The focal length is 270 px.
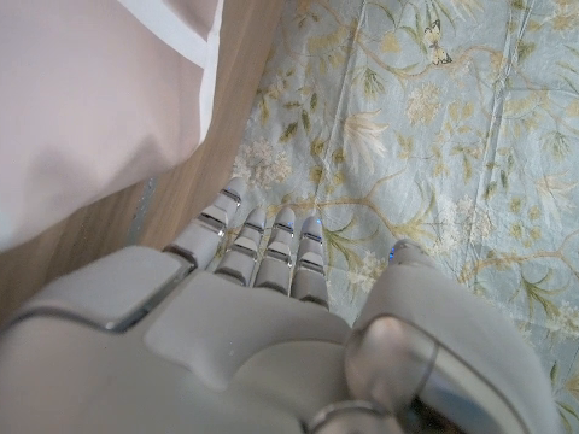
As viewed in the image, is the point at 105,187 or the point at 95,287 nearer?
the point at 95,287

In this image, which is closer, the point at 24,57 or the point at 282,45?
the point at 24,57

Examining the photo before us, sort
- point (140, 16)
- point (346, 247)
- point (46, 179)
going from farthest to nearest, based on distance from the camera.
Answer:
point (346, 247), point (140, 16), point (46, 179)

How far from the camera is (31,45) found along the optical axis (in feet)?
0.27

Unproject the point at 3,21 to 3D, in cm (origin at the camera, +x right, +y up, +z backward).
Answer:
(-7.5, 4.7, -7.4)

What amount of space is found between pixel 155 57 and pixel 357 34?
504 mm

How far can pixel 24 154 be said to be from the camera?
0.08 metres

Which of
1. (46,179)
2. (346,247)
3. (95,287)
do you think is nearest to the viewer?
(95,287)

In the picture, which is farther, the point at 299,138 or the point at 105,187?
the point at 299,138

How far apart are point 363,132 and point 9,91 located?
1.680 feet

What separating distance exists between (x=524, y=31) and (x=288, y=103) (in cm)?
54.2

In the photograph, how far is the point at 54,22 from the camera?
0.09m

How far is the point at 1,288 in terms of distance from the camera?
0.13 meters

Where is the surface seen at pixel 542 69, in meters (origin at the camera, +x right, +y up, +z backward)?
(0.551, 0.297, -0.582)

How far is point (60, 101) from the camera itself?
9.1 centimetres

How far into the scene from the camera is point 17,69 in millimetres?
77

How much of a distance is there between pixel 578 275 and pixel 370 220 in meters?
0.47

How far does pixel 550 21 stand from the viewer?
0.59 m

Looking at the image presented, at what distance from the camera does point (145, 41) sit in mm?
142

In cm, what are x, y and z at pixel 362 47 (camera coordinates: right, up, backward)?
(14.4, 30.7, -53.5)

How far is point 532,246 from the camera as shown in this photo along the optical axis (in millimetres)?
550

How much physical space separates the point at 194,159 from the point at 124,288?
0.912 ft

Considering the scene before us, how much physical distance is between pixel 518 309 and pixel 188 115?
686 millimetres
